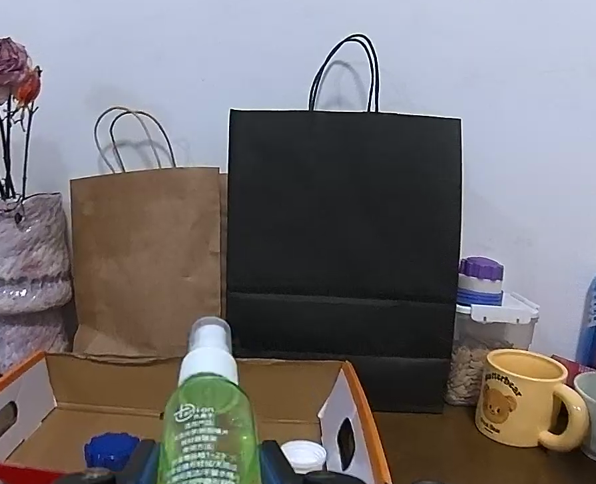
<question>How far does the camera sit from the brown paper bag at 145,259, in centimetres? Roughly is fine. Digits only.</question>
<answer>58</answer>
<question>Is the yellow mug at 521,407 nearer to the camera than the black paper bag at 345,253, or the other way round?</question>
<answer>yellow mug</answer>
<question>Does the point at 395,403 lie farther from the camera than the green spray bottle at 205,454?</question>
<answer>Yes</answer>
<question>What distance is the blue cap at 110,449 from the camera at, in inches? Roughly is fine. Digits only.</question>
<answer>15</answer>
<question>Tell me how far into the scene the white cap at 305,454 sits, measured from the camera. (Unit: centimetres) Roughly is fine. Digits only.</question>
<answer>40</answer>
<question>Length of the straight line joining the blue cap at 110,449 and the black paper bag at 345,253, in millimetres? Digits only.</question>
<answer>307</answer>
